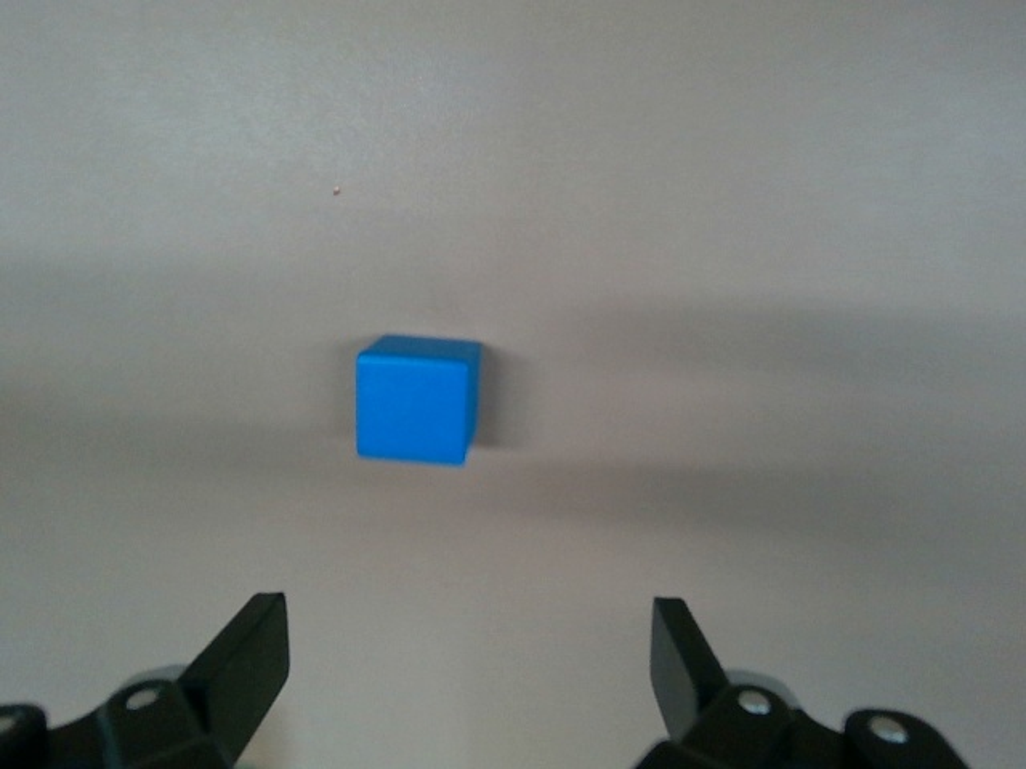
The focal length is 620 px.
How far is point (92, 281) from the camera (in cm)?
31.7
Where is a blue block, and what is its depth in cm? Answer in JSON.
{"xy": [414, 380], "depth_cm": 27.3}
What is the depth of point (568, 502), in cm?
33.9
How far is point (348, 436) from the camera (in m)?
0.34
